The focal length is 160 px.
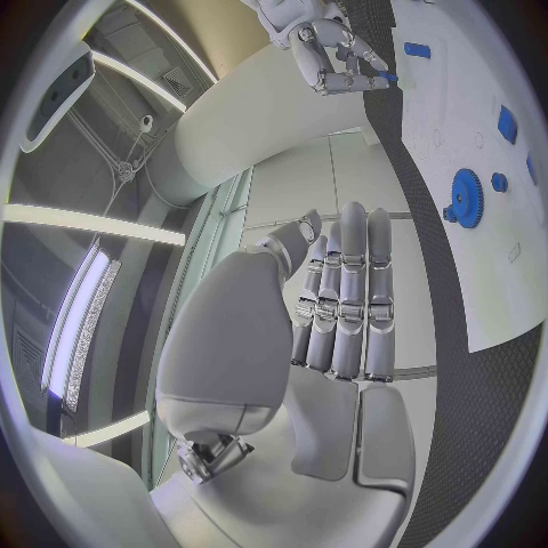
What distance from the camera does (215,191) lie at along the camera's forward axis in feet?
6.502

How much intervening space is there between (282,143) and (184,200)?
1.220 meters

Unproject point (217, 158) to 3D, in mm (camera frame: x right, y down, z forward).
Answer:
(-521, -832, 1171)

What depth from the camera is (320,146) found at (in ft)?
4.537

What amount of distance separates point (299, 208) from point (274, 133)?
520 millimetres

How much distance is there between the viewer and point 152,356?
0.944m

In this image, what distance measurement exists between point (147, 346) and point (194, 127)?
1540 millimetres

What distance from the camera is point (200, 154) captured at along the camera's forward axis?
3.719ft

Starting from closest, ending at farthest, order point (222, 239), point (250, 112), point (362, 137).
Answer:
point (250, 112) → point (362, 137) → point (222, 239)

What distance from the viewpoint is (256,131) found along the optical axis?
3.261 ft

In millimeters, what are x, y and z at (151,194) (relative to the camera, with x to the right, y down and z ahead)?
(-1390, -720, 1309)

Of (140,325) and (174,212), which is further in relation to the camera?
(174,212)

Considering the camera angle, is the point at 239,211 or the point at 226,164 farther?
the point at 239,211

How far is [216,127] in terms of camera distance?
969mm

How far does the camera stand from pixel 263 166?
1648mm

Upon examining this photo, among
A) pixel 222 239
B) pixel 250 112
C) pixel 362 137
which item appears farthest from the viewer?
pixel 222 239

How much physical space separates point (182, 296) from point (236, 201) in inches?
48.08

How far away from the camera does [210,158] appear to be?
45.90 inches

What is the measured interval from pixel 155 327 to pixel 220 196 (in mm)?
1630

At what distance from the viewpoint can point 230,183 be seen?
2.227 metres

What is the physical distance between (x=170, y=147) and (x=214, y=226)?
94.5cm

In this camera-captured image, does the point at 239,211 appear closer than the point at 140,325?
No

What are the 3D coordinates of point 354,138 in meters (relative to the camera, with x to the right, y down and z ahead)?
(0.801, -1.124, 1.240)
